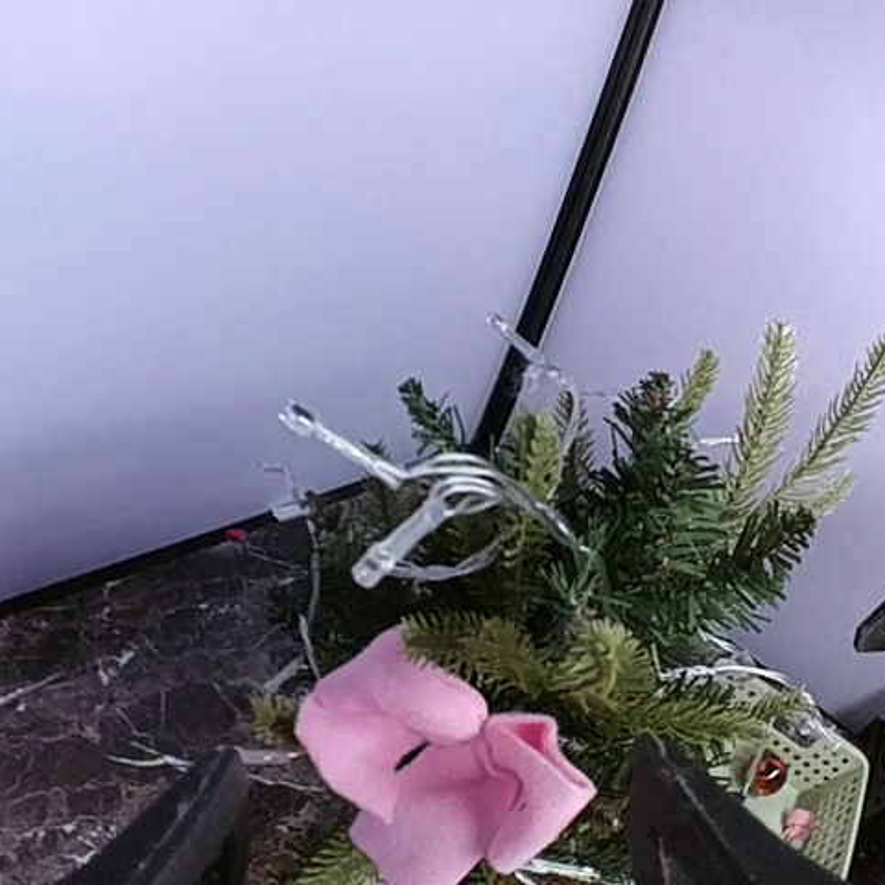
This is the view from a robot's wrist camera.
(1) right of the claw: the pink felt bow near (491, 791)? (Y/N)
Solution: Y
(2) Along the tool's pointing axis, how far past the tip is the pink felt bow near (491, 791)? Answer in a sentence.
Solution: The forward offset of the pink felt bow near (491, 791) from the gripper's fingertips along the gripper's axis is 0.054 metres.
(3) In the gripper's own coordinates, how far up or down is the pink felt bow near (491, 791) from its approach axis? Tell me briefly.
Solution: Shift 0.081 metres down.
